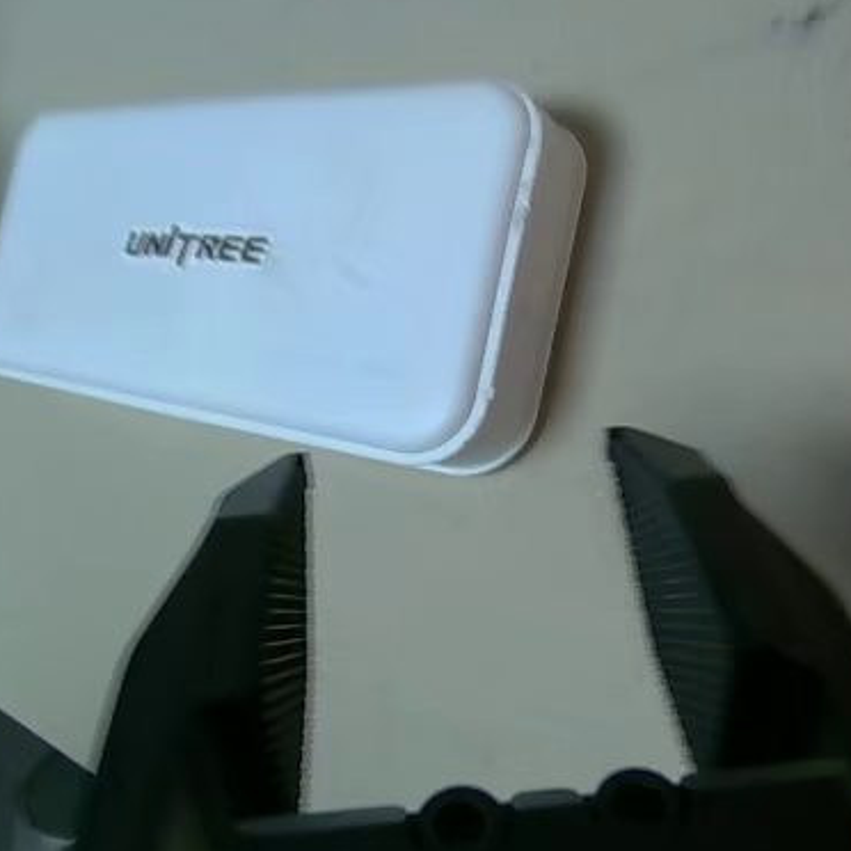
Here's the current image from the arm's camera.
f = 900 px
Before I do anything, I need to know how wide the case seen at (284, 275) is. -> 3.8 inches
Camera distance of the case seen at (284, 275)? -> 9.8 inches
